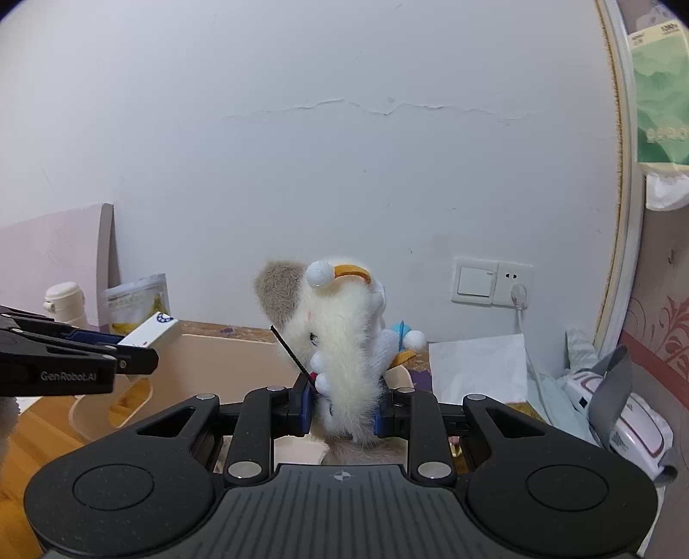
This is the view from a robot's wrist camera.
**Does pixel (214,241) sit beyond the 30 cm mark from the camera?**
Yes

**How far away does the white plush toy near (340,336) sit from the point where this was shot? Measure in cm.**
11.4 cm

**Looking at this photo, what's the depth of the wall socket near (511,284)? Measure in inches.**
22.6 in

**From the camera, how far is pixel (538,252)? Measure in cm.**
55.1 cm

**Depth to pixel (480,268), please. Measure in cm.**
57.3 cm

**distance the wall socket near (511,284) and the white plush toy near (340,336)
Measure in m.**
0.572 m

